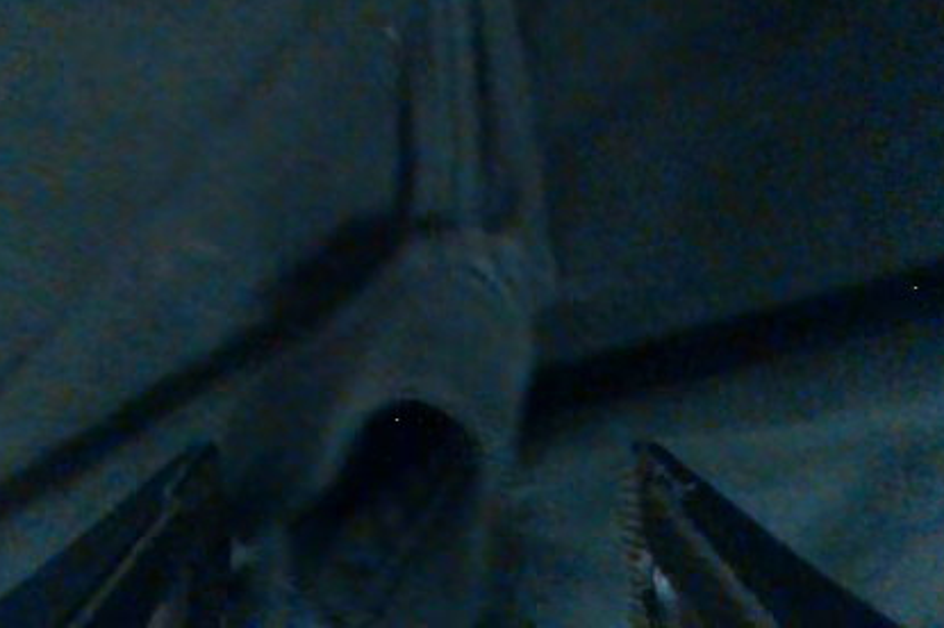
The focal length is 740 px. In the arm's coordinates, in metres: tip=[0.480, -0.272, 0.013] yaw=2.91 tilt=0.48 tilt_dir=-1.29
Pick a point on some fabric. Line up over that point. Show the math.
Fabric: pixel (158, 69)
Spot straight below the gripper: (447, 444)
Error right in the picture ≈ -0.046 m
Error up in the picture ≈ 0.056 m
Picture right, in the arm's axes = (cos(yaw), sin(yaw)) = (cos(2.91), sin(2.91)) = (-0.973, 0.230)
Picture up, in the arm's axes = (-sin(yaw), cos(yaw)) = (-0.230, -0.973)
Move = error right × picture right + error up × picture up = -0.046 × (-0.973, 0.230) + 0.056 × (-0.230, -0.973) = (0.032, -0.065) m
Target = tip + move = (0.480, -0.272) + (0.032, -0.065) = (0.512, -0.337) m
Distance to move = √(0.032² + (-0.065)²) = 0.072 m
Already lined up (within 0.02 m)? 0.072 ≥ 0.02, so no
